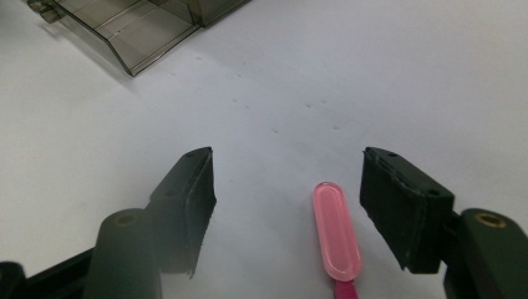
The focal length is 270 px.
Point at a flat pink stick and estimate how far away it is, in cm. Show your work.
Position in the image: (336, 237)
Opposite edges: (321, 245), (355, 236)
Size in pixels = √((355 - 321)² + (245 - 236)²) = 35 px
Real size ≈ 1.5 cm
Distance from the camera = focal length × real size / size in pixels = 270 × 1.5 / 35 = 11.6 cm
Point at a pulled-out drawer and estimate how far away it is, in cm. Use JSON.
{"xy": [133, 34], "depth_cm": 22.0}
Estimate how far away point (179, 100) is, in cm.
17.7
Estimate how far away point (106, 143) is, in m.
0.162
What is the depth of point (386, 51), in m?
0.188
